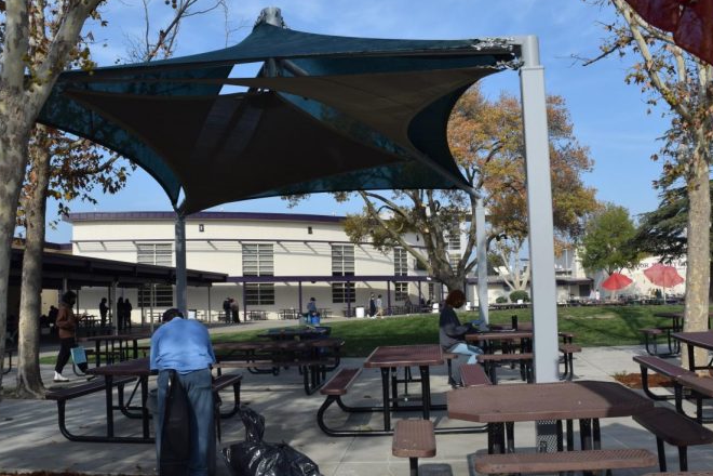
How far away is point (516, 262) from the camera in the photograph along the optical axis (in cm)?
5100

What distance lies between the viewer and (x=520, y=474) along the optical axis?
3.74m

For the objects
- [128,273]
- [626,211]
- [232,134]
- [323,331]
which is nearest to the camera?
[232,134]

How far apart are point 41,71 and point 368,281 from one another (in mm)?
46953

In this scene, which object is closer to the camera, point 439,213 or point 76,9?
point 76,9

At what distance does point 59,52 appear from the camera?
17.9 feet

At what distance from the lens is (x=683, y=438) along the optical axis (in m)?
4.26

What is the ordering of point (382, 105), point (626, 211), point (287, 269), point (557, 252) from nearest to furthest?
point (382, 105) → point (557, 252) → point (287, 269) → point (626, 211)

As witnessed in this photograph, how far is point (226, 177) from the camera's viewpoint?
39.8ft

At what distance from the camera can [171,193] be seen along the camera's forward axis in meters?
12.9

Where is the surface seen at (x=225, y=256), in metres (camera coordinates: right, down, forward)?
(-9.03, 1.29, 46.80)

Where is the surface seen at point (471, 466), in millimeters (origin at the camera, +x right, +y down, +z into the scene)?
(947, 1886, 5681)

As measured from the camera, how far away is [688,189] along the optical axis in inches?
375

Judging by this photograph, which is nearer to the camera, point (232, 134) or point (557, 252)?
point (232, 134)

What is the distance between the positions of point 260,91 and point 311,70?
1092mm

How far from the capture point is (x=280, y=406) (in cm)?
920

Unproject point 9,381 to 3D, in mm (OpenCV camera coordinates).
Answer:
(-7015, 2888, 13566)

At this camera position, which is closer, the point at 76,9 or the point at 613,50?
the point at 76,9

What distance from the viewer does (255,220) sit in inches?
1878

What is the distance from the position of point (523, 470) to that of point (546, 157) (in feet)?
8.82

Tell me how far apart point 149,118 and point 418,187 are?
6.16 meters

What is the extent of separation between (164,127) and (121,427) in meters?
4.18

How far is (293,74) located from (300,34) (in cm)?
101
